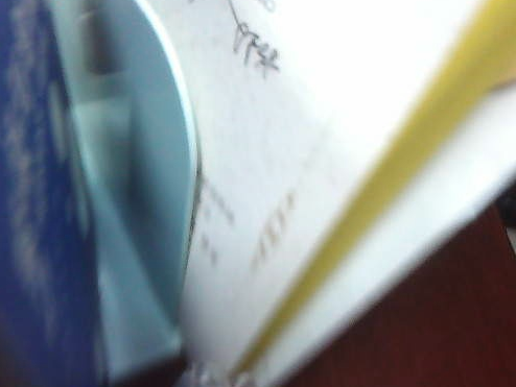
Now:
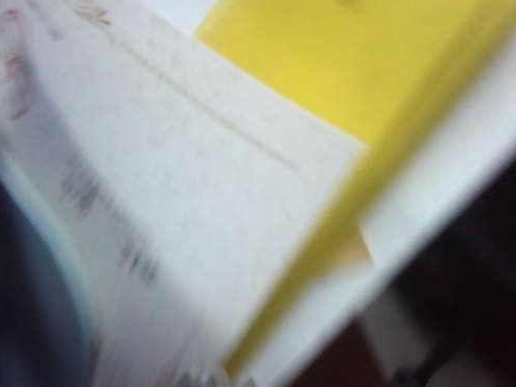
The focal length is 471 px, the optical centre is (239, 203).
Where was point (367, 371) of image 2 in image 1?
[515, 289]
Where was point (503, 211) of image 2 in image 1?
out of view
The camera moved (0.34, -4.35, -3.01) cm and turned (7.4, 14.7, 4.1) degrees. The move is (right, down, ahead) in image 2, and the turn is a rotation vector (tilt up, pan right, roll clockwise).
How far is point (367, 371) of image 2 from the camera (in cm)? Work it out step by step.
In image 1: (515, 289)
Lens distortion: small
Without the rotation = (515, 289) rotated by (-7.4, -14.7, -4.1) degrees = (383, 326)
Shift in y = 326 - 371 = -45 px
Pixels from centre = 326 - 203 = 123 px
Depth = (focal length · move down - pixels from centre · move ahead) / shift = (471 · (-4.35) - 123 · (-3.01)) / (-45) = (-2048.85 - (-370.23)) / (-45) = -1678.62 / (-45) = 37.3 cm
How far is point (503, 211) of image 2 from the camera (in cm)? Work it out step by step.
In image 1: out of view, so can't triangulate
Depth by eye ≈ 101.7 cm
